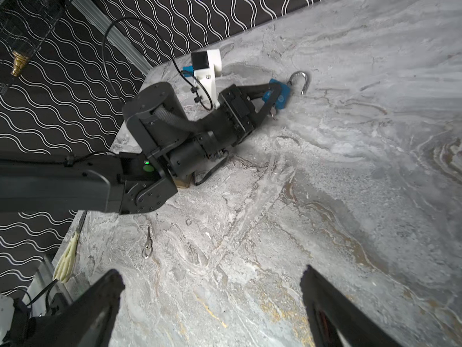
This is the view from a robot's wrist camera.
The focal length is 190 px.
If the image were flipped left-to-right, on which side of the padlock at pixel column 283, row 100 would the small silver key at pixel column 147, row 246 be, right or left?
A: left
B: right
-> B
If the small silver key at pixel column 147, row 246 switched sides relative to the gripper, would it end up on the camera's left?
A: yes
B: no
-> B
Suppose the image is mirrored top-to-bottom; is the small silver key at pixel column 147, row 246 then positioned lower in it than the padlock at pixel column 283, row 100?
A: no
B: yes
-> A
